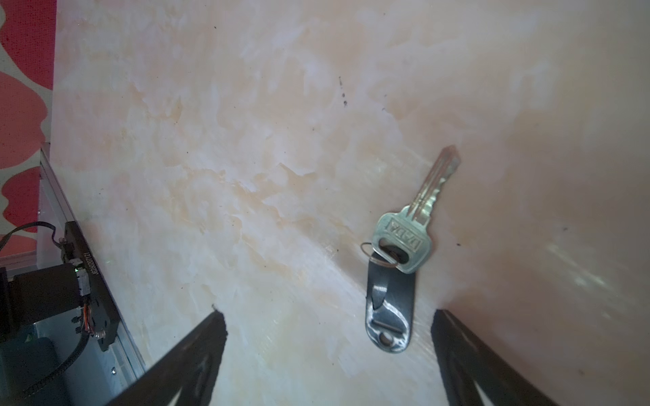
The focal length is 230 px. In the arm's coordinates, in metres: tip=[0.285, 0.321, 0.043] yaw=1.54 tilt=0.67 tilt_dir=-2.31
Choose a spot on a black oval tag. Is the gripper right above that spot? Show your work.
Black oval tag: pixel (388, 309)
Spot straight below the gripper: (355, 292)
Gap right in the image ≈ 0.018 m
Gap up in the image ≈ -0.002 m
Image right, in the arm's axes = (cos(yaw), sin(yaw)) = (cos(1.54), sin(1.54)) = (0.031, 1.000)
Image up, in the arm's axes = (-sin(yaw), cos(yaw)) = (-1.000, 0.031)
Move = gap right × image right + gap up × image up = 0.018 × (0.031, 1.000) + (-0.002) × (-1.000, 0.031) = (0.003, 0.018) m
Target = tip + move = (0.285, 0.321) + (0.003, 0.018) = (0.288, 0.339) m
Distance to move = √(0.003² + 0.018²) = 0.018 m
Lined up (within 0.02 m)? 0.018 < 0.02, so yes
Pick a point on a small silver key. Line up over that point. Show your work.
Small silver key: pixel (405, 242)
Spot straight below the gripper: (355, 292)
Gap right in the image ≈ 0.025 m
Gap up in the image ≈ 0.029 m
Image right, in the arm's axes = (cos(yaw), sin(yaw)) = (cos(1.54), sin(1.54)) = (0.031, 1.000)
Image up, in the arm's axes = (-sin(yaw), cos(yaw)) = (-1.000, 0.031)
Move = gap right × image right + gap up × image up = 0.025 × (0.031, 1.000) + 0.029 × (-1.000, 0.031) = (-0.028, 0.026) m
Target = tip + move = (0.285, 0.321) + (-0.028, 0.026) = (0.257, 0.347) m
Distance to move = √((-0.028)² + 0.026²) = 0.038 m
Already lined up (within 0.02 m)? 0.038 ≥ 0.02, so no
